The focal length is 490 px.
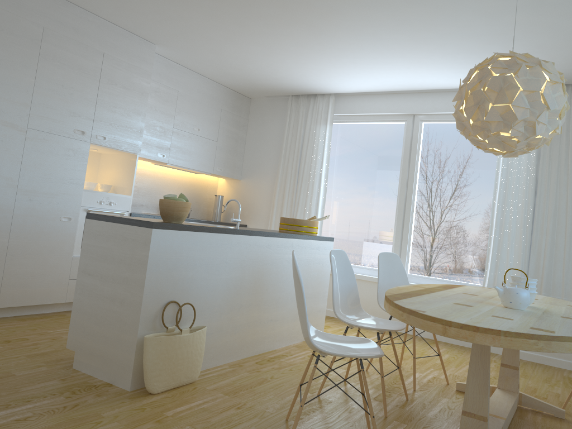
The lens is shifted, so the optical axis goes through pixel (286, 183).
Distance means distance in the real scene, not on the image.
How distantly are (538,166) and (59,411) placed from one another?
4.58 metres

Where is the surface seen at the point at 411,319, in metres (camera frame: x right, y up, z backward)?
(0.54, -0.59, -2.12)

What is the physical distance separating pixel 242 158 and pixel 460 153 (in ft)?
9.46

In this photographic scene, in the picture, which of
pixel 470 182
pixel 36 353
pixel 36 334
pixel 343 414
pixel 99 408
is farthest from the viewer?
pixel 470 182

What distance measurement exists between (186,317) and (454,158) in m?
3.61

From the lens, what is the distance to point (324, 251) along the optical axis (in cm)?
470

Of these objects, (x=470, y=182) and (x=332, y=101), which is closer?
(x=470, y=182)

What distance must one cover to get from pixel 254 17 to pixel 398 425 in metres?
3.18

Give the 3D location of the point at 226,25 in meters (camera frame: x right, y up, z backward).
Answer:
(-0.53, 1.40, -4.37)

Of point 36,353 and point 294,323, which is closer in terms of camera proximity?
point 36,353

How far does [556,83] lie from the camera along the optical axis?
108 inches

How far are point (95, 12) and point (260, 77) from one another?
2012mm

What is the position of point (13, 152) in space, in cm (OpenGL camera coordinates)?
(-217, 25, -393)

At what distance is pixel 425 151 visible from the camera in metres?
5.65

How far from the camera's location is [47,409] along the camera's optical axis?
240 cm

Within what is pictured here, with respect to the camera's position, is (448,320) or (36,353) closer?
(448,320)

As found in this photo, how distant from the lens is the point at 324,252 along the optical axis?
15.4 ft

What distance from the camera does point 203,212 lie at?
679 centimetres

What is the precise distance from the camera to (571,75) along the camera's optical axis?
457 cm

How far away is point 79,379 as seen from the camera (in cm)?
286

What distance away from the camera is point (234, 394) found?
2.90 meters

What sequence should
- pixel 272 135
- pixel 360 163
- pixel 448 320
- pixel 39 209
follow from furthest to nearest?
1. pixel 272 135
2. pixel 360 163
3. pixel 39 209
4. pixel 448 320

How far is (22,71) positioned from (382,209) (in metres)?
3.93
